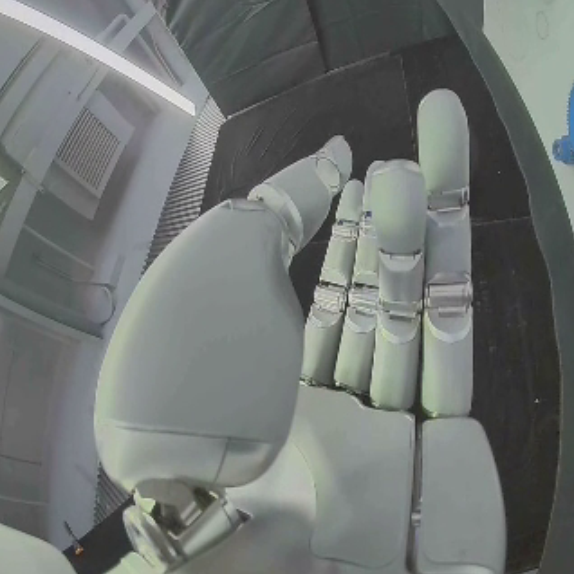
Q1. Q: distance between pixel [246, 150] and pixel [260, 100], in mm?
A1. 371 millimeters

Q2. Can you tell if pixel [488, 145] is closer to the camera than pixel [260, 100]?
A2. yes

Q3. is the camera less than 800 millimeters away from pixel [89, 304]
A3. no

Q4. Is pixel [188, 24] farther from the camera than pixel [484, 298], or is it the other way around?
A4. Pixel [188, 24] is the farther one.

Q5. What's the depth of pixel [246, 150] in this frame, in mm?
A5. Looks like 1153 millimeters.

